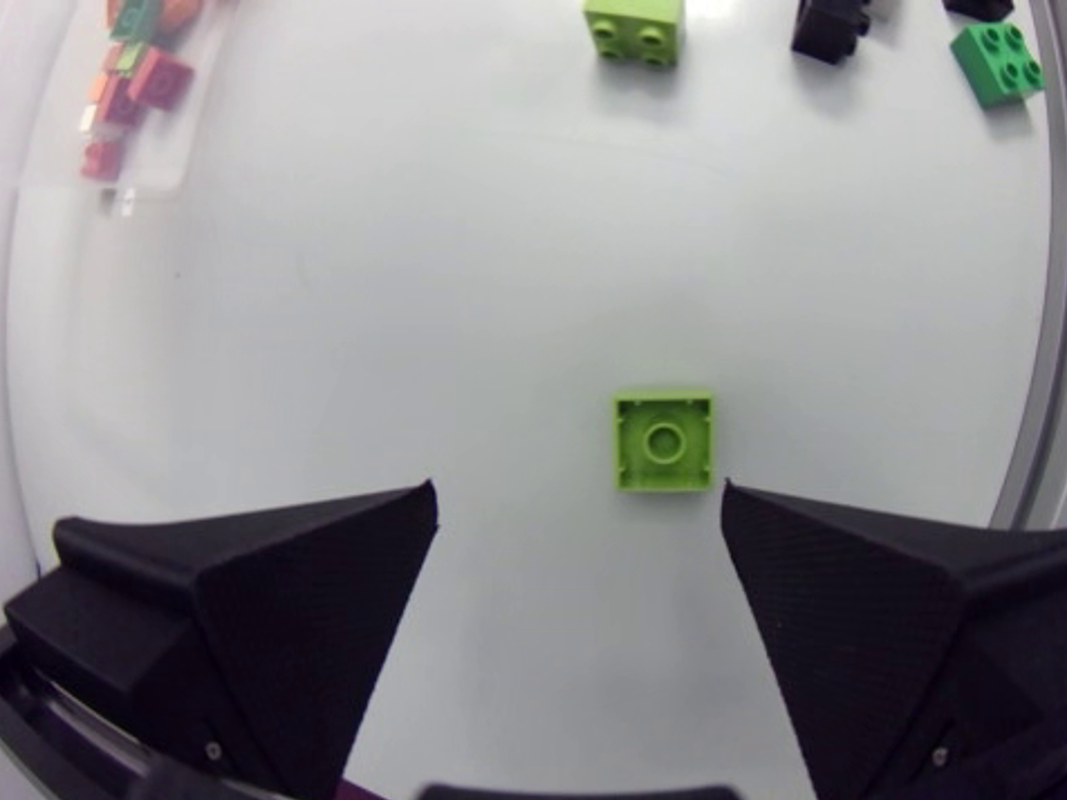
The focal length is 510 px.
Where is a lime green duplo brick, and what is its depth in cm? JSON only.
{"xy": [660, 415], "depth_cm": 16.3}
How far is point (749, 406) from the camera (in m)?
0.172
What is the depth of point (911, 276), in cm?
15.6
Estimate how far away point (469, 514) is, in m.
0.196
